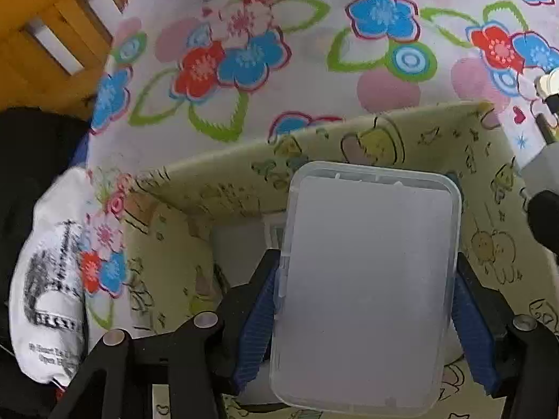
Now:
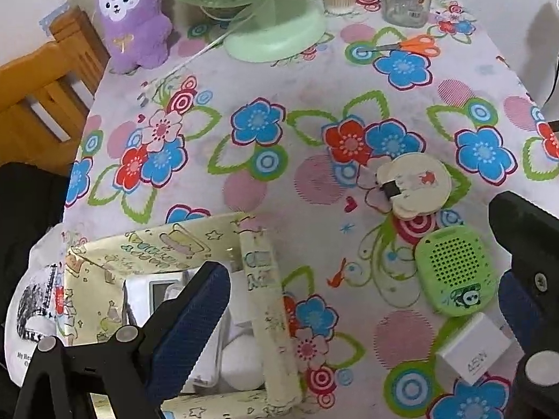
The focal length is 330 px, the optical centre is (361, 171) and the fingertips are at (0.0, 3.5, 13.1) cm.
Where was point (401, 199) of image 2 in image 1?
out of view
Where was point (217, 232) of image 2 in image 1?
[437, 132]
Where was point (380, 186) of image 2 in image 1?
[543, 98]
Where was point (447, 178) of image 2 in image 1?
out of view
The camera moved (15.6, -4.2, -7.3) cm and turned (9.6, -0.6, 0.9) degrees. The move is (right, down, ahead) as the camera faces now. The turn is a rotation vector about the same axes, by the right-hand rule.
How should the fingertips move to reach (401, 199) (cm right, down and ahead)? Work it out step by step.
In image 1: out of view, so can't triangulate
Estimated depth ≈ 34.0 cm
Right of the camera = (x − centre x) × depth ÷ focal length = (401 − 361) × 34.0 ÷ 330 = 4.1 cm
Down from the camera = (y − centre y) × depth ÷ focal length = (199 − 171) × 34.0 ÷ 330 = 2.9 cm
Offset = (right, down, depth) − fingertips = (4.1, 2.9, 34.0) − (0.0, 3.5, 13.1) = (4.1, -0.6, 20.9) cm
Between the fingers? no
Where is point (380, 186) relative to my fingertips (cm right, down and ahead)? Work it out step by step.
In image 1: (543, 98)
Lens distortion: too large to triangulate
Estimated depth ≈ 35.3 cm
Right of the camera = (x − centre x) × depth ÷ focal length = (380 − 361) × 35.3 ÷ 330 = 2.0 cm
Down from the camera = (y − centre y) × depth ÷ focal length = (186 − 171) × 35.3 ÷ 330 = 1.6 cm
Offset = (right, down, depth) − fingertips = (2.0, 1.6, 35.3) − (0.0, 3.5, 13.1) = (2.0, -1.9, 22.2) cm
Between the fingers? no
